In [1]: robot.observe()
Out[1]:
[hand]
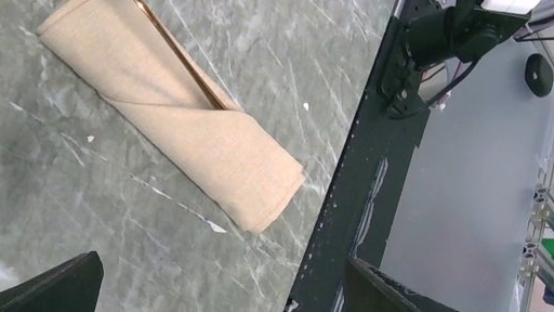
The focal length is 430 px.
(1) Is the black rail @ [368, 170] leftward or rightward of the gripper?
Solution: right
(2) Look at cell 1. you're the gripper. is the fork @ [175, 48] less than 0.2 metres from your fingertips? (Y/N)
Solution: N
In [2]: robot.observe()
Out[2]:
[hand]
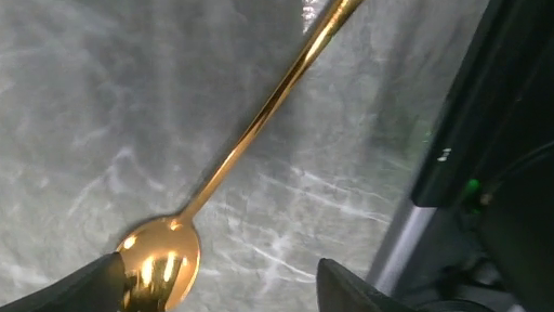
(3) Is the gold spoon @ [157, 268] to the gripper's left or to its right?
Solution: left
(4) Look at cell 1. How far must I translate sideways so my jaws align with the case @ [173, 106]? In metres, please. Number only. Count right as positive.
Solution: -0.049
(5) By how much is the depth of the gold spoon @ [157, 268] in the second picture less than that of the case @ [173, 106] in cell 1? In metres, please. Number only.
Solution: 0.158
